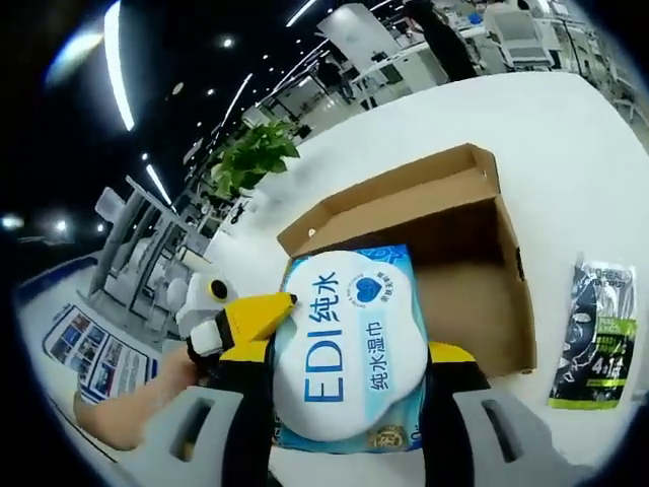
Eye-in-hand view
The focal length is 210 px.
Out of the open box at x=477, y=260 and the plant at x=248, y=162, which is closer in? the open box
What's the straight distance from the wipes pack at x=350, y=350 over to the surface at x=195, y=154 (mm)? 6478 millimetres
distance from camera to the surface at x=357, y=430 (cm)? 6.4 centimetres
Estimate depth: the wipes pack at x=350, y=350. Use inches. 3.4 inches
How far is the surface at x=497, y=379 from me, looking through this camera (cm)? 13.9 centimetres
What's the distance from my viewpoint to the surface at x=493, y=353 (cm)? 15.6 centimetres
